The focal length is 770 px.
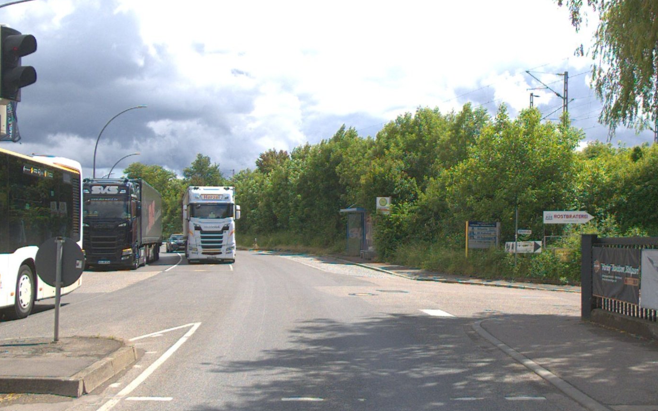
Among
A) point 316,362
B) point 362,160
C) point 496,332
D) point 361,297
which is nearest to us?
point 316,362

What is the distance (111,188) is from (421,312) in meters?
22.1

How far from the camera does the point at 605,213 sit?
32.6 metres

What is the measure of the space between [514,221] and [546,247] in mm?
3081

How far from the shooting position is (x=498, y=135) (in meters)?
33.0

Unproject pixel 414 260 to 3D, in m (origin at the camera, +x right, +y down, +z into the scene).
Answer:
(4.25, 2.58, 37.77)

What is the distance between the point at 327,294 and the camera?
20.3 meters

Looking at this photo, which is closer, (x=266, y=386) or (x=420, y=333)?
(x=266, y=386)

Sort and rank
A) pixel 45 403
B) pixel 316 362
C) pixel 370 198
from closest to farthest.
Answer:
pixel 45 403 → pixel 316 362 → pixel 370 198

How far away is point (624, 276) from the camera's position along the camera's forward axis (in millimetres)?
11871

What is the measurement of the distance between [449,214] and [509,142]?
7347 mm

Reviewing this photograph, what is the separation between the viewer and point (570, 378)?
773 centimetres

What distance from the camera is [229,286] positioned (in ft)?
75.2

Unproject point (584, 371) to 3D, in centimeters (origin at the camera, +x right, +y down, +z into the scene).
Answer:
(273, 169, 812)

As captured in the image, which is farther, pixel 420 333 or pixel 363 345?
pixel 420 333

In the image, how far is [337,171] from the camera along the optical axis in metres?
53.4

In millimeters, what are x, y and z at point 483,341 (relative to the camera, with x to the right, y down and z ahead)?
(2170, 1823, 10694)

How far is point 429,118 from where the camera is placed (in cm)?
4569

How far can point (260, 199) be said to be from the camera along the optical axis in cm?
7904

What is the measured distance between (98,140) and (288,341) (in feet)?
154

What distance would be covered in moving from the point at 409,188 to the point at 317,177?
1912 centimetres

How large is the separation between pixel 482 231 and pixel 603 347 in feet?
73.6

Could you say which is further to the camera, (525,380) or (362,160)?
(362,160)
